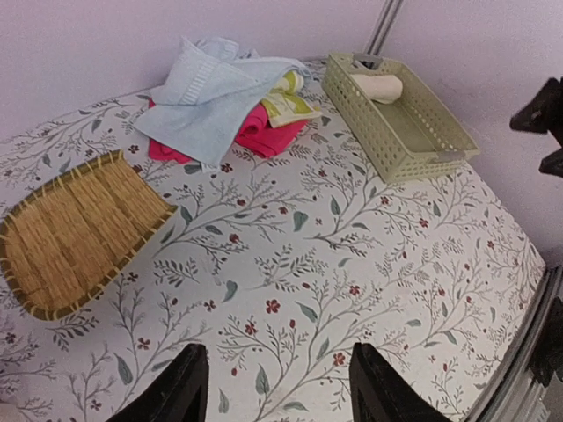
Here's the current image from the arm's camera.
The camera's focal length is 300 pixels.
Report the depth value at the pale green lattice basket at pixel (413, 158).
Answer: 409 mm.
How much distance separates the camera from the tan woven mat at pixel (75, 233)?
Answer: 300 mm.
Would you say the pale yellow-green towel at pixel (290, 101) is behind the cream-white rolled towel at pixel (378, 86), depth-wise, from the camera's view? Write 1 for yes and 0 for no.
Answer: 0
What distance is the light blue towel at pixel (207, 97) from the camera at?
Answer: 398 mm.
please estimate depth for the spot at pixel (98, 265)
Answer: 281 mm.
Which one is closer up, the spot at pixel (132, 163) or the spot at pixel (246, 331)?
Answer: The spot at pixel (246, 331).
